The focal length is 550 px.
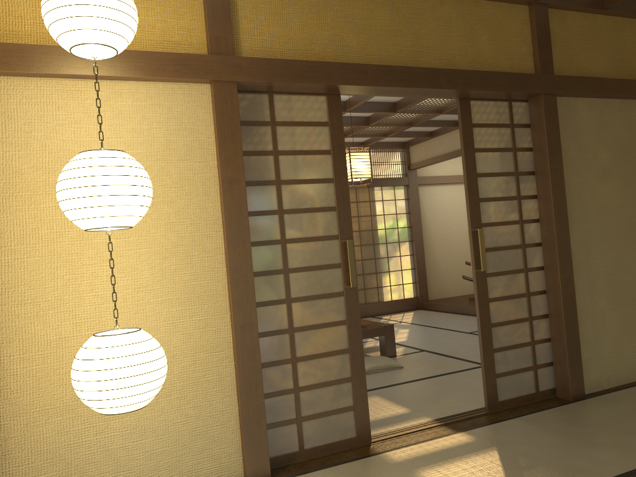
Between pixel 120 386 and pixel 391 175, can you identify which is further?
pixel 391 175

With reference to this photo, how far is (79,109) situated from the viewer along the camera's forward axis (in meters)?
2.81

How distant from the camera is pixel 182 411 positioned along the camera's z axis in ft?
9.63

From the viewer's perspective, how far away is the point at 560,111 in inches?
163

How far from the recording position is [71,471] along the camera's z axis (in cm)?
271

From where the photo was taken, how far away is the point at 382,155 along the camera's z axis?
31.8ft

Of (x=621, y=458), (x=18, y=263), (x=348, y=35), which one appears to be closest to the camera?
(x=18, y=263)

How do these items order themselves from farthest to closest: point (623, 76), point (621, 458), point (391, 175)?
point (391, 175) → point (623, 76) → point (621, 458)

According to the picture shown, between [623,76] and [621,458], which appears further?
[623,76]

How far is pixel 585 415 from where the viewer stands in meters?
3.62

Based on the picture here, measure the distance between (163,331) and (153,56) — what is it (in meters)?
1.45

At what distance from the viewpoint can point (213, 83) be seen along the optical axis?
304 cm

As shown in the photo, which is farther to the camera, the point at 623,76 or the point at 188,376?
the point at 623,76

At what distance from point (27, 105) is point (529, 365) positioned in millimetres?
3644

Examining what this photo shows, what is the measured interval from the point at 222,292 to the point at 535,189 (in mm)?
2537

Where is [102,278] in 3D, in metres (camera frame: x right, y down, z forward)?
(-1.10, 0.20, 2.81)

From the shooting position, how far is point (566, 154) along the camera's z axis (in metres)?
4.13

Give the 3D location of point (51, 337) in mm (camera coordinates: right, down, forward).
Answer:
(-1309, 486, 2704)

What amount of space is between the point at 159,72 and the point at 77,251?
1025 millimetres

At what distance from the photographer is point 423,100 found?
681cm

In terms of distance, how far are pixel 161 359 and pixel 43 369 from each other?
2.96ft

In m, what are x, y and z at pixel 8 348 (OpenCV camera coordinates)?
(-1.48, 0.52, 2.63)

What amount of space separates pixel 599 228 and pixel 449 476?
2.40m
